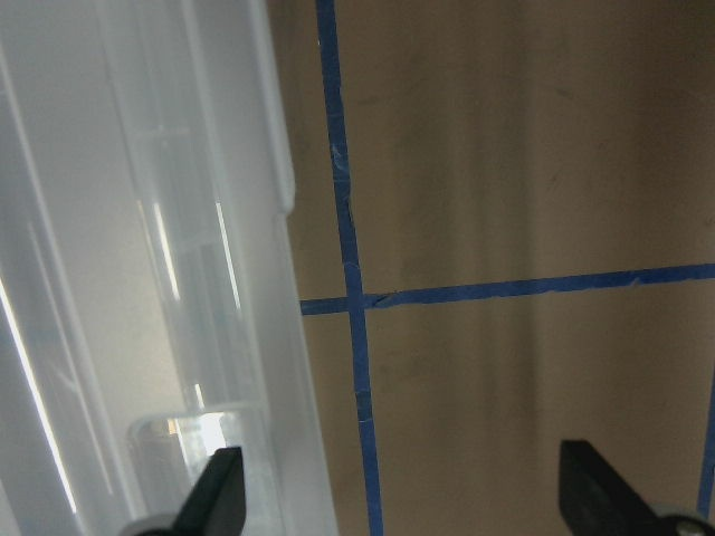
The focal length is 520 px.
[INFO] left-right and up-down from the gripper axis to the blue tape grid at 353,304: Left: 1.6 centimetres and up: 1.6 centimetres
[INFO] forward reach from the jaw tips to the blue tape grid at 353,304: 16.8 centimetres
